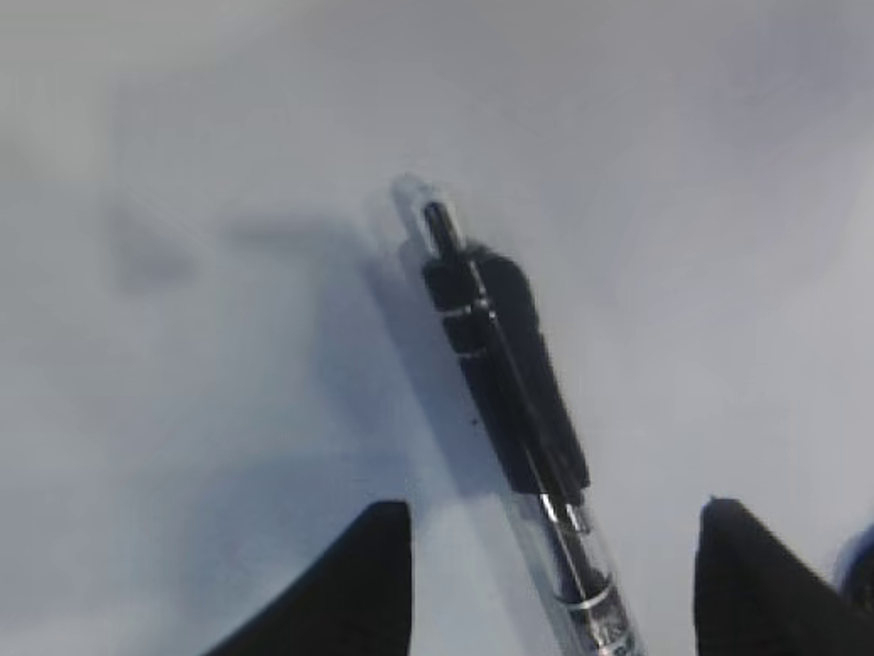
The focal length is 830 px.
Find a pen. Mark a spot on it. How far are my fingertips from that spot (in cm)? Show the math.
Where the fingertips would meet: at (556, 559), depth ≈ 12.0 cm
Pen: at (478, 289), depth ≈ 13.2 cm
Ahead = object depth - fingertip depth = 13.2 - 12.0 = 1.2 cm
Right of the fingertips ≈ -1.2 cm
Down from the fingertips ≈ -4.0 cm
Straight-line distance = √(ahead² + right² + down²) = √(1.2² + (-1.2)² + (-4.0)²) = 4.3 cm
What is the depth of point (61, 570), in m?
0.131
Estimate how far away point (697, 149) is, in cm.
14.6
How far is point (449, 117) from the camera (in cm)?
13.4
